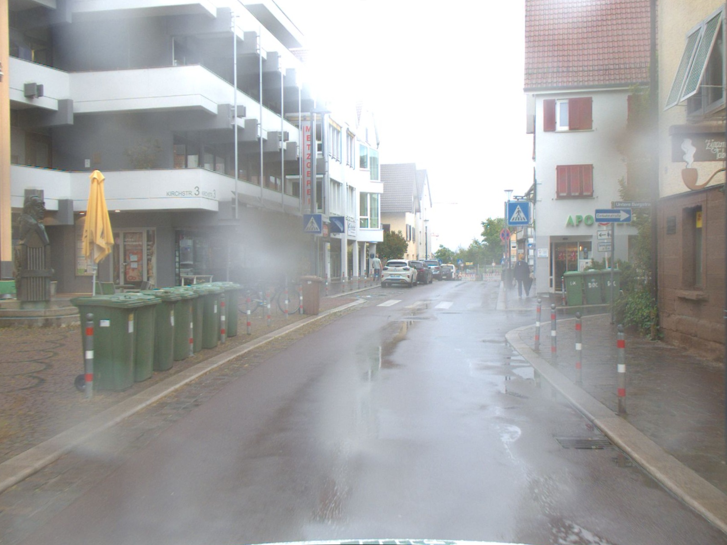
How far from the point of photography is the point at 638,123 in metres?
25.5

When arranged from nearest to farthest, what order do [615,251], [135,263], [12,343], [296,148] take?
1. [12,343]
2. [615,251]
3. [135,263]
4. [296,148]

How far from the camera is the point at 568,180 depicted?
29.8 m

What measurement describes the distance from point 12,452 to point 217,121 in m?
23.1

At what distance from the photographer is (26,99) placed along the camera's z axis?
2550 centimetres

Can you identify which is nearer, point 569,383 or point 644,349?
point 569,383

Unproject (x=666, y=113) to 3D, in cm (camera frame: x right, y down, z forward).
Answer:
(570, -286, 1381)

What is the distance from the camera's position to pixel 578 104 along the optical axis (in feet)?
97.4

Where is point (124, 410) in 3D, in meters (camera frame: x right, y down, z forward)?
(-2.57, 1.41, 7.87)

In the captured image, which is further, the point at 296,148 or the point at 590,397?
the point at 296,148

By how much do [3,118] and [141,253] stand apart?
687 cm

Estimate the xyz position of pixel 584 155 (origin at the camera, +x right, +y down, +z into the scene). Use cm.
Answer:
(895, -453, 2968)

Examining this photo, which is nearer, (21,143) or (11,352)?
(11,352)

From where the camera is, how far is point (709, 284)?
11893mm

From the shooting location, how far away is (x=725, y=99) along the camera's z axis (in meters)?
11.2

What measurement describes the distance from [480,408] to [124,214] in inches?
917

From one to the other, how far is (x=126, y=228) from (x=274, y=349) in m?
17.1

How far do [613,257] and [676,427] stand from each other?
23457 mm

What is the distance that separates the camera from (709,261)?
1186 centimetres

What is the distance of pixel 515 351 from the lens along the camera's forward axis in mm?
13305

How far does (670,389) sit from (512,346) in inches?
212

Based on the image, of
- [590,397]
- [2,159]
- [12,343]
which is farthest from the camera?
[2,159]

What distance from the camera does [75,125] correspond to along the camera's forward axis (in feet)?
94.2
